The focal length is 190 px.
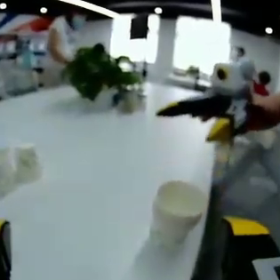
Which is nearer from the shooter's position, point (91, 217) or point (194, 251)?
point (194, 251)

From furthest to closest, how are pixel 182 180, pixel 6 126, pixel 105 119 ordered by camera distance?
1. pixel 105 119
2. pixel 6 126
3. pixel 182 180

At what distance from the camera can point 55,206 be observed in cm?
32.0

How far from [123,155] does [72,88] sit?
3.581 feet

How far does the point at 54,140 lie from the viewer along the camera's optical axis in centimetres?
55.9

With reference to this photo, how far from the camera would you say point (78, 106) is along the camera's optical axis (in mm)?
942

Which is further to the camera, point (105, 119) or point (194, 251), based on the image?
point (105, 119)

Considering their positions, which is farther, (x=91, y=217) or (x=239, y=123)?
(x=91, y=217)

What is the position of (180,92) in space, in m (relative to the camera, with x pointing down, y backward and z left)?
(-0.452, -1.744, -0.390)

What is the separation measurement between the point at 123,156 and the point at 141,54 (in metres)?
5.264

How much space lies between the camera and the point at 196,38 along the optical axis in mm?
4552

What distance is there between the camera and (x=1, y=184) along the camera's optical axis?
0.974ft

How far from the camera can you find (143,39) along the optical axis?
1.990 m

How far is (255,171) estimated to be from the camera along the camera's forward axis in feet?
1.086

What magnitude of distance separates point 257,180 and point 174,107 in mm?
215

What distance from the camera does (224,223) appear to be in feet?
0.338

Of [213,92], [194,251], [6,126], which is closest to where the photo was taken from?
[194,251]

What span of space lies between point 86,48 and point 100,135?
1.659 ft

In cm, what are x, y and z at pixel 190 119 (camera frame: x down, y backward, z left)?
(-10.3, -94.5, -26.1)

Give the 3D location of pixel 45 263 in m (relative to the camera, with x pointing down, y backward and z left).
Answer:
(0.183, -0.208, 0.130)

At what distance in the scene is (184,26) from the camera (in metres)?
4.537

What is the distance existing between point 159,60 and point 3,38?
4422 millimetres

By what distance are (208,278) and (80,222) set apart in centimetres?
23.8
